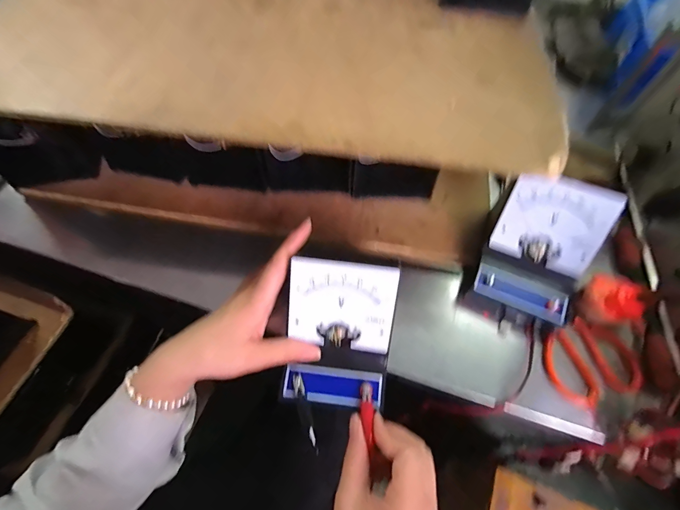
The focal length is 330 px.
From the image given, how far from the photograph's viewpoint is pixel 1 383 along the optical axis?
36.5 cm

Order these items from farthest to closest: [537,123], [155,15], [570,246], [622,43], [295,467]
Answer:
[622,43] > [295,467] > [155,15] > [570,246] > [537,123]

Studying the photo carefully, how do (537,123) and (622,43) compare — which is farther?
(622,43)

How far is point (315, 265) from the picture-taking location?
0.277 metres

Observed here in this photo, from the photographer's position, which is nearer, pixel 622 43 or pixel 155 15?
pixel 155 15

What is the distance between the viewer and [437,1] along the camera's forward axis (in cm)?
37.5

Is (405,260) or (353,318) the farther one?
(405,260)

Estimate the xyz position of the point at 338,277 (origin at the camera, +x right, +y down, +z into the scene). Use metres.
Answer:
(-0.001, 0.019, 0.278)

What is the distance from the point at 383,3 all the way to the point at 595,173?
349 mm

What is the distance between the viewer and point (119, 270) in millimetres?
465

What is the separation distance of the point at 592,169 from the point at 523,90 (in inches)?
8.78

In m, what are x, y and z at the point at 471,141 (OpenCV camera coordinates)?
(0.107, -0.092, 0.266)

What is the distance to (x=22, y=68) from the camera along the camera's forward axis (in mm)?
284

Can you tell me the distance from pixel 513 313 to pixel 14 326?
21.69 inches

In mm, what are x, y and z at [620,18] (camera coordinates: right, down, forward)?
(483, -408, 563)

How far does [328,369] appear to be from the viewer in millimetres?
307

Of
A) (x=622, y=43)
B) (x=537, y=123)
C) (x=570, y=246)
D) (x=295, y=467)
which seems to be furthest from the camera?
(x=622, y=43)

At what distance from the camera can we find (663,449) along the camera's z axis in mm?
272

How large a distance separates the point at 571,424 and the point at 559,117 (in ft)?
0.902

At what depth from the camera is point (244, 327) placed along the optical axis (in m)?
0.280

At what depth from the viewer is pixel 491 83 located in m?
0.304

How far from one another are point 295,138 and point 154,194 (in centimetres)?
23.4

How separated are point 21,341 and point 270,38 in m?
0.444
